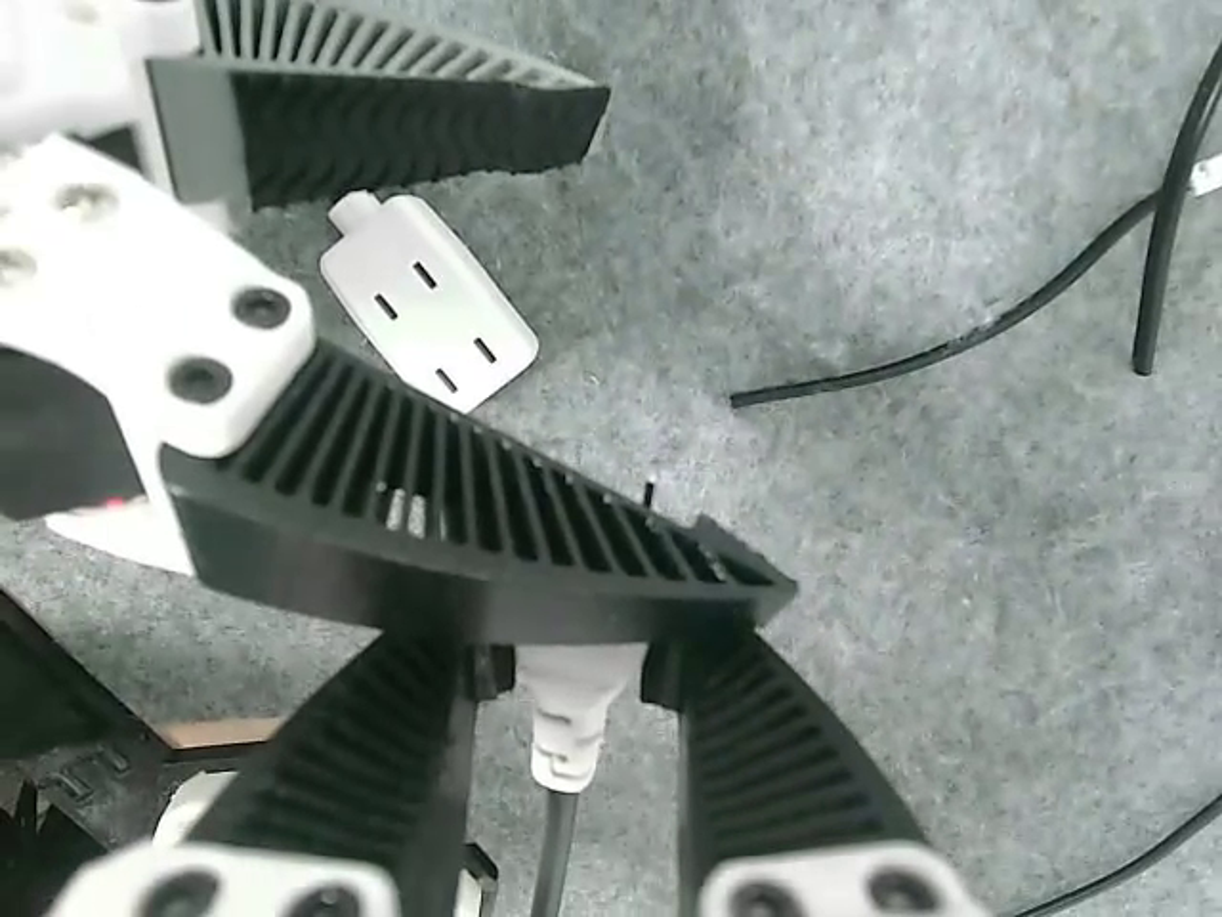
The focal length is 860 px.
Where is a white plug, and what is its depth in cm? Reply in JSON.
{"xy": [569, 734], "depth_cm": 12.4}
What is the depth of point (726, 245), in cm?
22.2
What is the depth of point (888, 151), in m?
0.216
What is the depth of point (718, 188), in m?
0.217
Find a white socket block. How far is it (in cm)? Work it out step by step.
Location: (430, 325)
Endpoints: (367, 336), (472, 254)
Span in pixels = sqrt((472 - 367)**2 + (336 - 254)**2) = 133 px
Physical span ~ 3.2 cm
Distance from the camera = focal length * physical span / span in pixels = 860 * 3.2 / 133 = 20.7 cm
